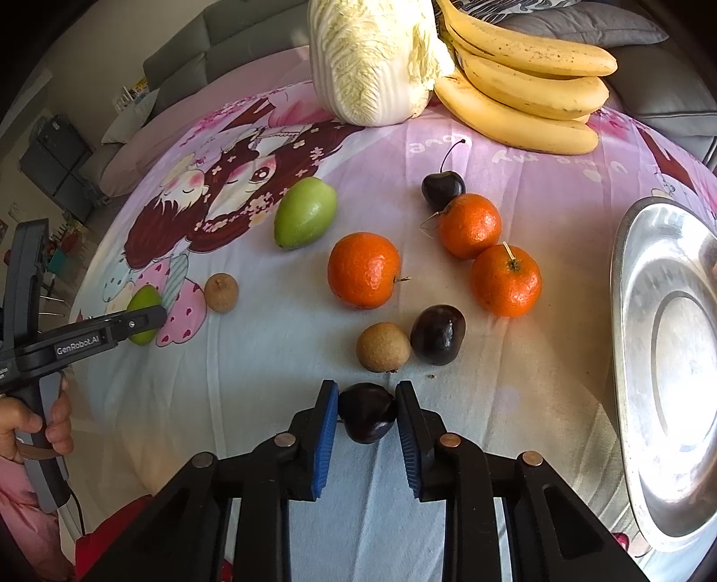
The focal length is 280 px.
Prompt: Next: the longan seen at (382, 347) or the surface at (199, 460), which is closer to the camera?
Response: The surface at (199, 460).

Prompt: Say how much deeper the surface at (235, 175) sits than the dark cherry seen at (366, 417). No need to be exact. Write numbers in words.
Response: Thirteen centimetres.

Prompt: How much distance separates the camera from the surface at (503, 212)? No need to be exact. Write numbers in words.
Response: Fifteen centimetres.

Prompt: Need depth of the surface at (509, 210) from the camera. No need to be exact. Write numbers in words.
Response: Fifteen centimetres.

Prompt: For the surface at (377, 99) and the surface at (559, 349), which is farther from the camera?
Response: The surface at (377, 99).

Prompt: need distance the surface at (235, 175) to the longan seen at (382, 347)
No need to be exact. Write numbers in words.
Response: Twenty-five centimetres.

Prompt: How far from the camera would you say the surface at (476, 344) is? No need to be exact. Write numbers in words.
Response: Thirteen centimetres.

